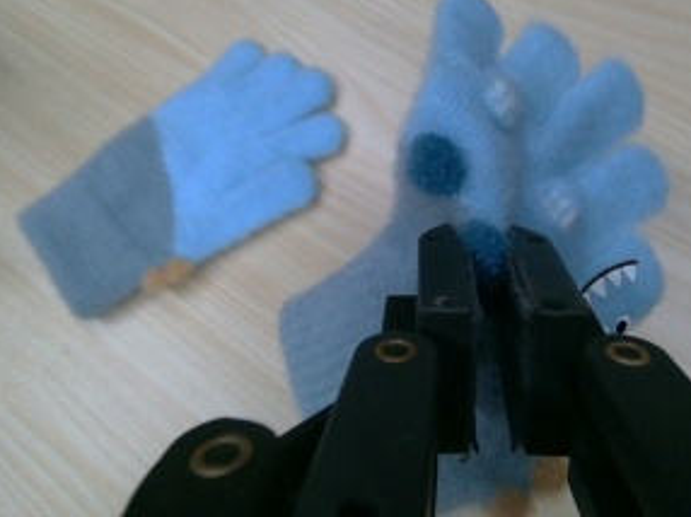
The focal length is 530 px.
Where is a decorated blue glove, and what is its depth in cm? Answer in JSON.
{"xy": [201, 172], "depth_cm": 21.8}
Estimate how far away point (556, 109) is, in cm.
10.4
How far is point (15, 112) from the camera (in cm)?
24.3
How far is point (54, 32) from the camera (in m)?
0.257
